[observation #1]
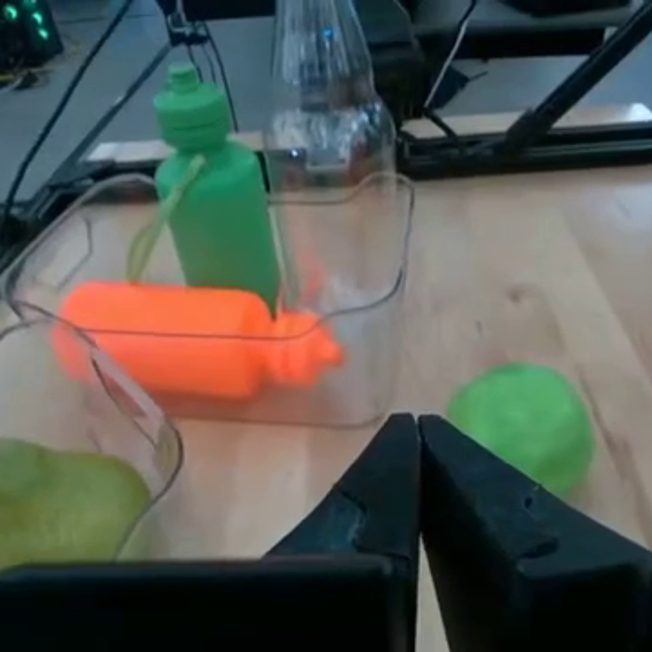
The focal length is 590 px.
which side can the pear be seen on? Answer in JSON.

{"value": "left"}

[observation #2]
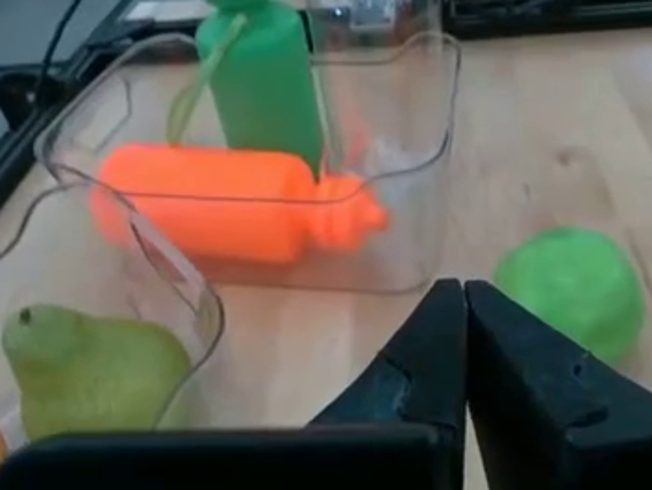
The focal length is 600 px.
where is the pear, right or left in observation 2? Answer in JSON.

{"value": "left"}

